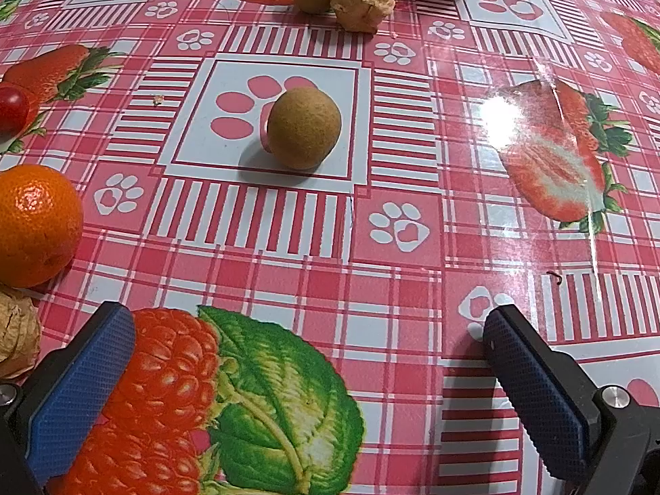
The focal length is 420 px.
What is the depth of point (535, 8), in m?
0.22
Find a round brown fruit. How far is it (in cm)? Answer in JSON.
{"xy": [304, 119], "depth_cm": 13.1}
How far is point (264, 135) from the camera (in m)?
0.16
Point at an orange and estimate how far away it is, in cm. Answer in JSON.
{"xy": [26, 220], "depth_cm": 9.8}
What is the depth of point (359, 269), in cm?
12.4
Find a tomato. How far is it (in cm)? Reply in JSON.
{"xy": [7, 103], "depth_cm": 15.0}
